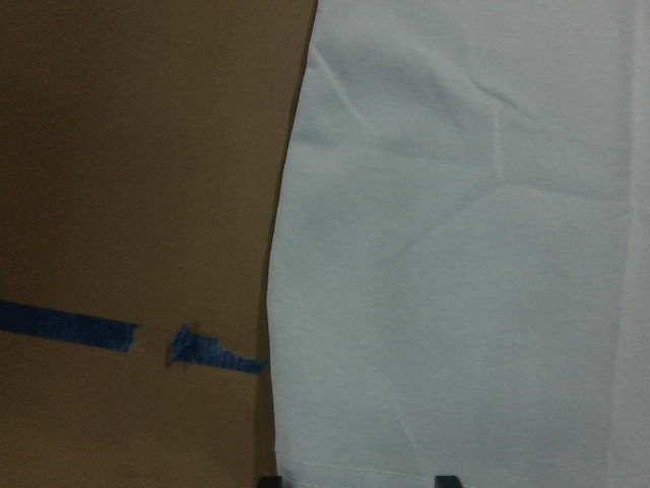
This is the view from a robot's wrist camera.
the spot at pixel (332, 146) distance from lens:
19 cm
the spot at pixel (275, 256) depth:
18 cm
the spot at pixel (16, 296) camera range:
17 cm
